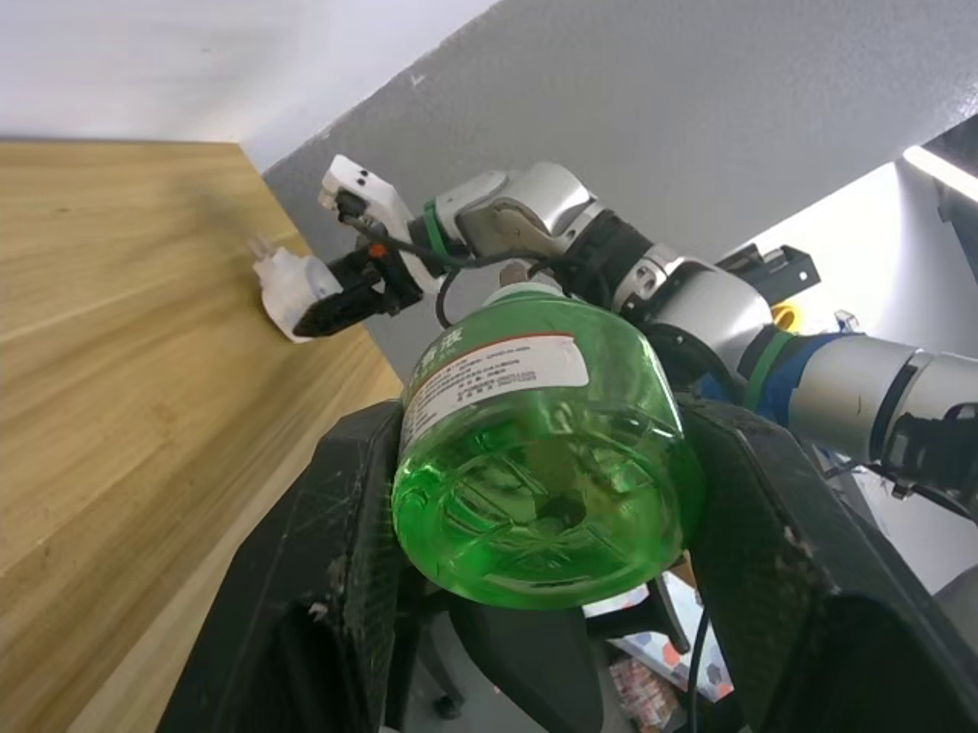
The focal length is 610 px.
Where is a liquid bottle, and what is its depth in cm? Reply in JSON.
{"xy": [547, 481], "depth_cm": 7.7}
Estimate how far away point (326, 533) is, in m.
0.06
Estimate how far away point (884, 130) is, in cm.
77.0
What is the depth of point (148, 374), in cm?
32.7
